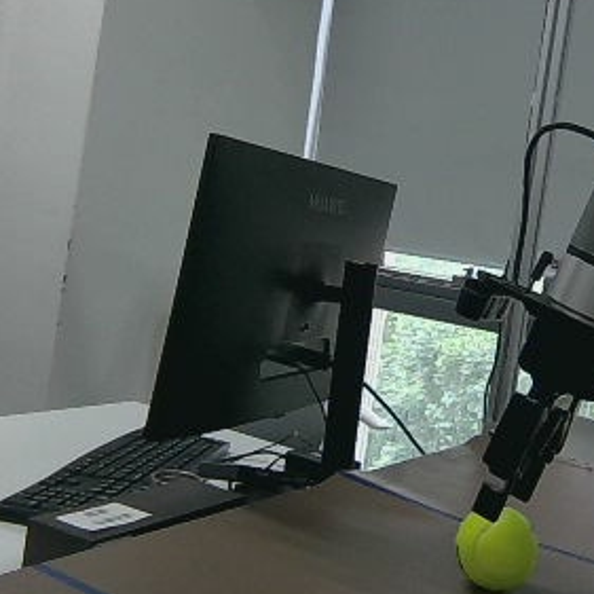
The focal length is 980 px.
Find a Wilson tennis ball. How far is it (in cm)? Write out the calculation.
Pixel: (499, 550)
Edges: (460, 555), (537, 545)
Apparent size = sqrt((537 - 460)^2 + (555 - 545)^2) = 78 px
Physical size ≈ 6.4 cm
Depth = focal length * physical size / apparent size = 980 * 6.4 / 78 = 80.4 cm
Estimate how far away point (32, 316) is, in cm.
216.3
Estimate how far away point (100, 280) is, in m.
2.219
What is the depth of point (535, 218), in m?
1.348
